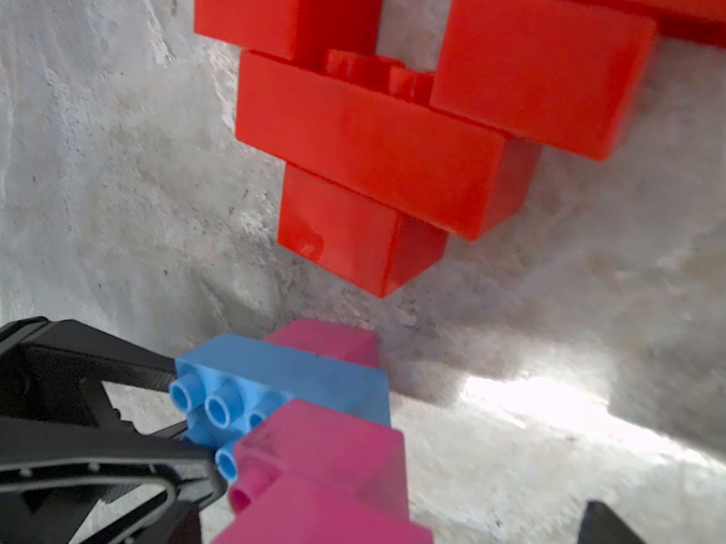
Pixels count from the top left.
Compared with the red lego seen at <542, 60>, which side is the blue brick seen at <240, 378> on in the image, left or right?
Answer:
left
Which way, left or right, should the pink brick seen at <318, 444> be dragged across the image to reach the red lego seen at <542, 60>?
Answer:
right
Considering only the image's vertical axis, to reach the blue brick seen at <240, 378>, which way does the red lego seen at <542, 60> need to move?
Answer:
down
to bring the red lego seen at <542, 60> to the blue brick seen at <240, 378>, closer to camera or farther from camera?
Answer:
farther
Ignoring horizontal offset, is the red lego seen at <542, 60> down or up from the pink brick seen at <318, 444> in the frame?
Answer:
up
